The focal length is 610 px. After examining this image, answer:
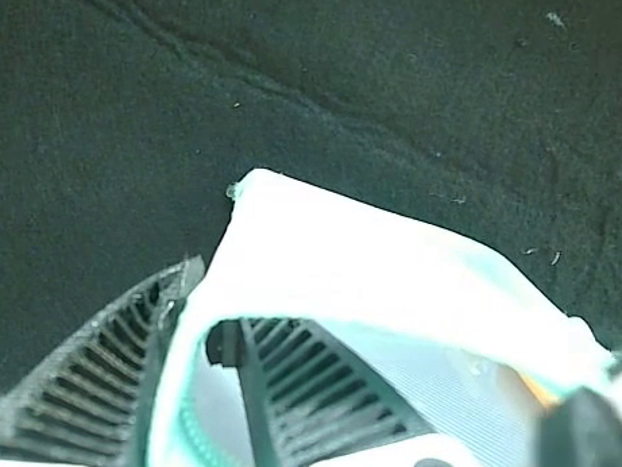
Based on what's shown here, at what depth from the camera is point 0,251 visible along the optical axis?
0.857 ft

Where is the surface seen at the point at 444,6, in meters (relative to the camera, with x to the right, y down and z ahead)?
(0.056, -0.096, 0.257)

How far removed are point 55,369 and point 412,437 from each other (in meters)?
0.056

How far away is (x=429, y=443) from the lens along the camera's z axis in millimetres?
87

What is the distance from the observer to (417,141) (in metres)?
0.258

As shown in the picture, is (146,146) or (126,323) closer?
(126,323)

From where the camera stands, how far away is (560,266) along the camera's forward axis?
0.256m

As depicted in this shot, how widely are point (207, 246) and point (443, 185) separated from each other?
0.102m

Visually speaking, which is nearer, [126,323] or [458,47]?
[126,323]

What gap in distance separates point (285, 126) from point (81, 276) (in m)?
0.109

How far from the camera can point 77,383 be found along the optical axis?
9.6cm

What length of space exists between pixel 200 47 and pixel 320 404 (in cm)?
20.2

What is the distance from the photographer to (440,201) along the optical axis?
258mm

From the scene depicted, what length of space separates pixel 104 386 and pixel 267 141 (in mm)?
176

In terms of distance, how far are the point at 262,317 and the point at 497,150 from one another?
0.567 feet

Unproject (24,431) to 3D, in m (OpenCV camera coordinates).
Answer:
(-0.041, 0.028, 0.087)

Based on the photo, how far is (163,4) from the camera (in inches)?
10.31

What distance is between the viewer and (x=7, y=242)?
10.28 inches

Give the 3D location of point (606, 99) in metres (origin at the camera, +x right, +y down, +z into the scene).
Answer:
(0.119, -0.055, 0.255)

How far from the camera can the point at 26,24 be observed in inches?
10.35

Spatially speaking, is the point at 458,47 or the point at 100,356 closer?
the point at 100,356
